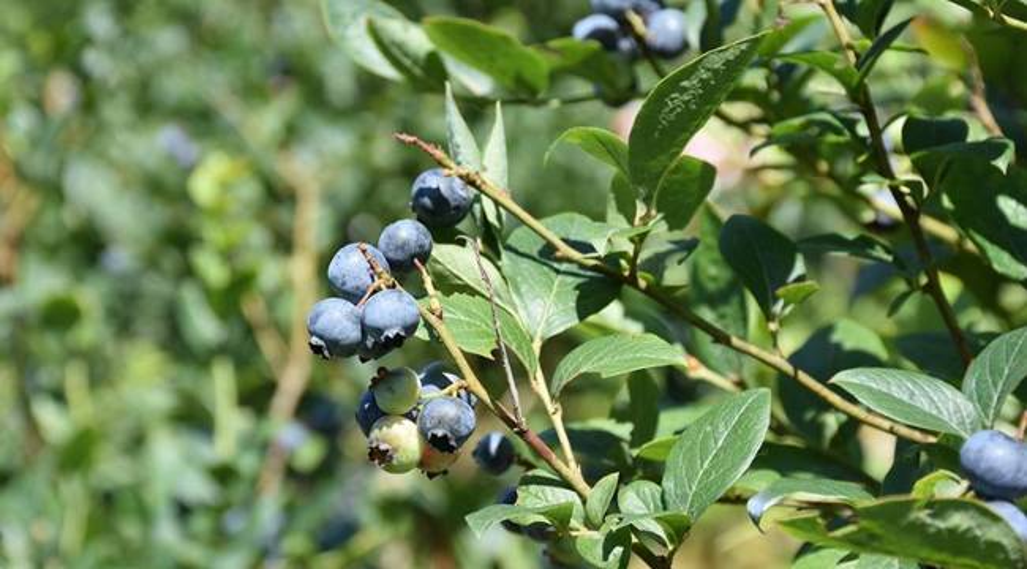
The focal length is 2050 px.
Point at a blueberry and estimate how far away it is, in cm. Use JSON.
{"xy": [354, 272], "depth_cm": 47.9}
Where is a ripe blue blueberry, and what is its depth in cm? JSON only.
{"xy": [996, 465], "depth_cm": 43.1}
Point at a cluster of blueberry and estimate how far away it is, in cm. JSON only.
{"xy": [383, 327], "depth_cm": 46.0}
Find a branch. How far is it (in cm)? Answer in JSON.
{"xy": [665, 296], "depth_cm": 54.2}
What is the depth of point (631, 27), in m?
0.62
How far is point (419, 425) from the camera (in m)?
0.47
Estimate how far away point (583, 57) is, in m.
0.62
